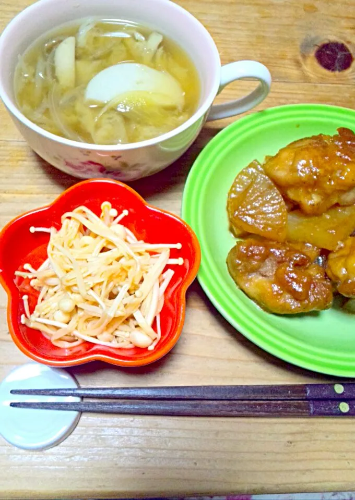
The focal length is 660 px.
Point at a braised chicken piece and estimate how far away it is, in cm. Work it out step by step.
Location: (281, 276)
Opposite edges: (228, 254), (332, 297)
Size in pixels = √((332 - 228)² + (297 - 254)²) = 113 px
Physical size ≈ 6.0 cm
Distance from the camera = focal length · physical size / size in pixels = 660 · 6.0 / 113 = 35.0 cm
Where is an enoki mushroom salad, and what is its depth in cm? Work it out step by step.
Location: (99, 282)
Opposite edges: (15, 273), (168, 282)
Size in pixels = √((168 - 15)² + (282 - 273)²) = 153 px
Physical size ≈ 7.8 cm
Distance from the camera = focal length · physical size / size in pixels = 660 · 7.8 / 153 = 33.6 cm
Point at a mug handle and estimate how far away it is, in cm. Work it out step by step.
Location: (247, 99)
Opposite edges: (210, 121), (261, 64)
Size in pixels = √((261 - 210)² + (121 - 64)²) = 76 px
Physical size ≈ 4.0 cm
Distance from the camera = focal length · physical size / size in pixels = 660 · 4.0 / 76 = 34.7 cm
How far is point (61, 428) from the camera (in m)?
0.321
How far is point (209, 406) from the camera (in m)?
0.332
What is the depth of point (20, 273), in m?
0.331
